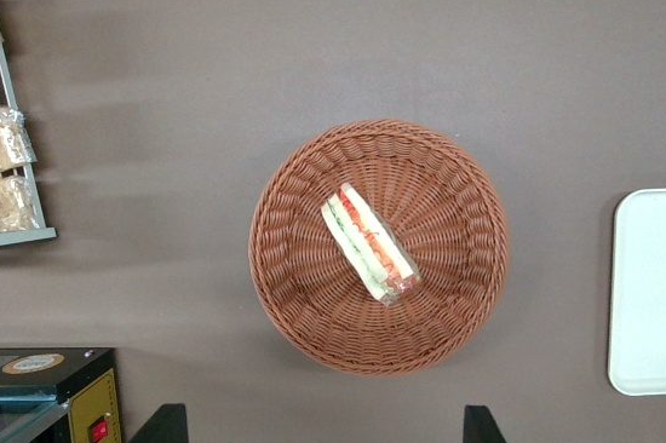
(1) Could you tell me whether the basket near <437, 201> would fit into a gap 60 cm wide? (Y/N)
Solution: Y
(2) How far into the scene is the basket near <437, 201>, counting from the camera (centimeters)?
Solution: 56.2 cm
